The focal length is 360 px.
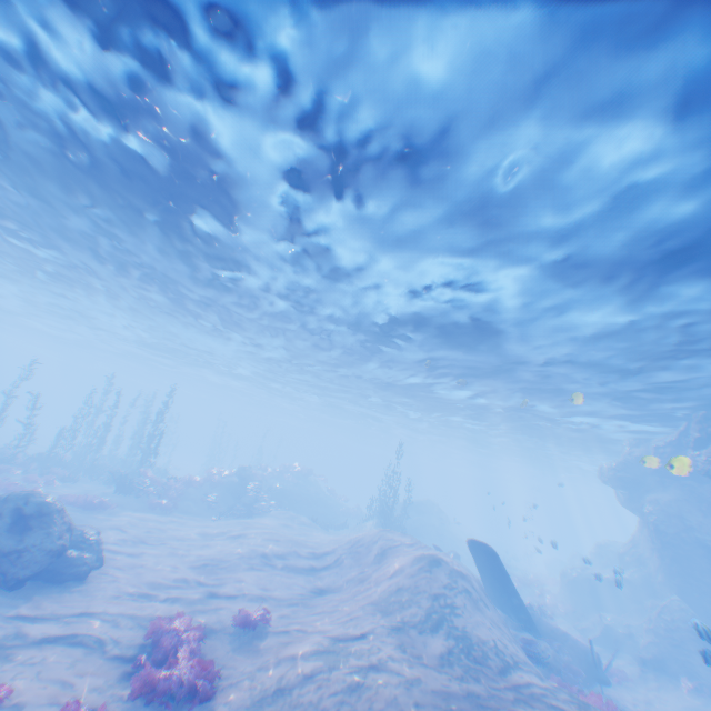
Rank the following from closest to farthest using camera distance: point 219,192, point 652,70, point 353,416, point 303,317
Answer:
point 652,70
point 219,192
point 303,317
point 353,416

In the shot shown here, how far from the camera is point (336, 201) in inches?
413

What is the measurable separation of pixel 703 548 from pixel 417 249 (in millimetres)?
23788

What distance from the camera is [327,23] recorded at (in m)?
6.31

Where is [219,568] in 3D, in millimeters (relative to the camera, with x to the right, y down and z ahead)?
(-5664, 8855, 14797)

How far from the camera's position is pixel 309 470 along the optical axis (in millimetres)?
40125

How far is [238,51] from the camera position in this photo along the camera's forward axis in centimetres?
714

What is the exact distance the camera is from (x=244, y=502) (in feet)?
89.5

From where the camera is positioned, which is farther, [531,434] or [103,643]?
[531,434]

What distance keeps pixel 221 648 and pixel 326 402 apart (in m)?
36.2

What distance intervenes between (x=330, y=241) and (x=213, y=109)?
198 inches

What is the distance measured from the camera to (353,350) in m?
23.1

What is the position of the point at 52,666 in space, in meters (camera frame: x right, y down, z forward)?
(-6.59, 6.76, 7.73)

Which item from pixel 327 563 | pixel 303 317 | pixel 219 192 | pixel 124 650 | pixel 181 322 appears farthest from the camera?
pixel 181 322

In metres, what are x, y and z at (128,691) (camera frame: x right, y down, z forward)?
(-4.83, 7.14, 7.55)

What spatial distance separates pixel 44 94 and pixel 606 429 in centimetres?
3341

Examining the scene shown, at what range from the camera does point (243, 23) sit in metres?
6.64

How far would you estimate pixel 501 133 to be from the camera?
7.39 meters

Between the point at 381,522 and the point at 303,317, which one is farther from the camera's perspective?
the point at 381,522

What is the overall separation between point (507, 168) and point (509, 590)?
58.3 ft

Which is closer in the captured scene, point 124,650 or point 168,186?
point 124,650

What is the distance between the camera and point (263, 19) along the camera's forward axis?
21.3ft

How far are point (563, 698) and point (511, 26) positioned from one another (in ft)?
44.7
